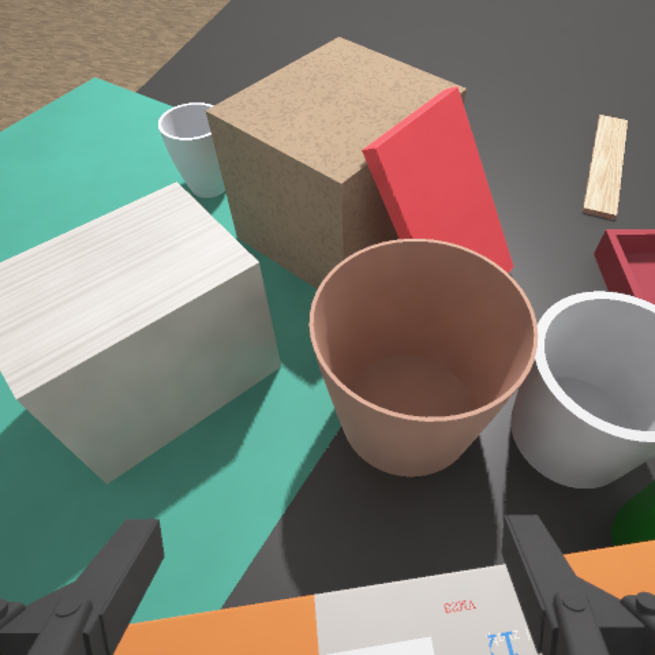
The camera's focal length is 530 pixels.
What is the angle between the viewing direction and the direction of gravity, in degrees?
37
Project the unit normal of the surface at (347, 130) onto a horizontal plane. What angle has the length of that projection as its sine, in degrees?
0
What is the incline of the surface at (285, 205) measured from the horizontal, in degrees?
90
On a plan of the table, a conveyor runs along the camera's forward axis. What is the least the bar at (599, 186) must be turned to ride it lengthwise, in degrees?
26
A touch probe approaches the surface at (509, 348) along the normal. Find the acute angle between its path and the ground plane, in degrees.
7
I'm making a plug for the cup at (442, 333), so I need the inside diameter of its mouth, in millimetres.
94
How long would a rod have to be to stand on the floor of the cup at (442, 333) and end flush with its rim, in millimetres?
83
